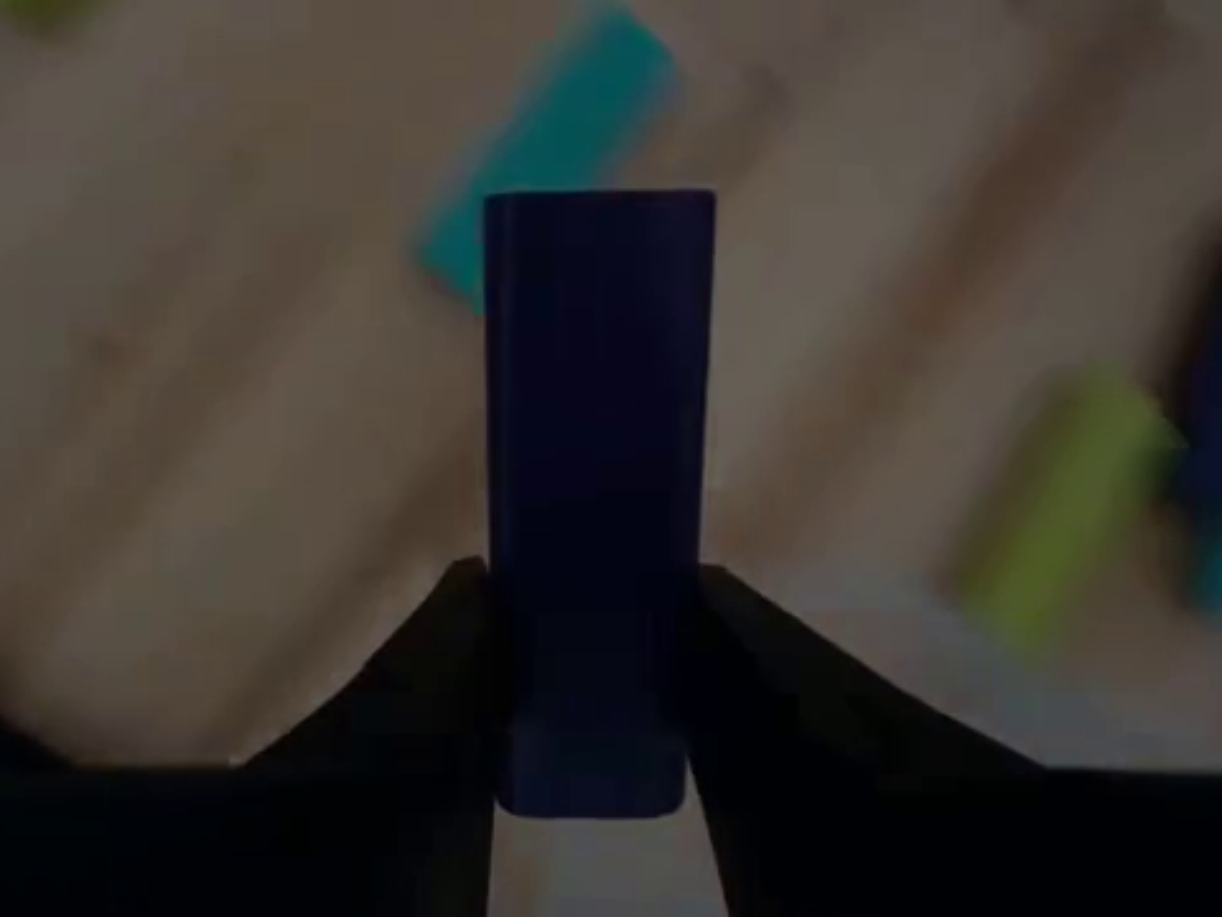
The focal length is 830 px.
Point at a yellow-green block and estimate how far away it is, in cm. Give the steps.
Location: (1093, 467)
Edges: (990, 625), (1139, 391)
Size in pixels = √((1139 − 990)² + (625 − 391)²) = 277 px
Physical size ≈ 7.2 cm
Depth = focal length × physical size ÷ size in pixels = 830 × 7.2 ÷ 277 = 21.6 cm
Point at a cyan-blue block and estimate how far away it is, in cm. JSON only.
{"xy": [568, 138], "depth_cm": 20.7}
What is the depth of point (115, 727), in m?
0.218
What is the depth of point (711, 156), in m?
0.211
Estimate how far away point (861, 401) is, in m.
0.220
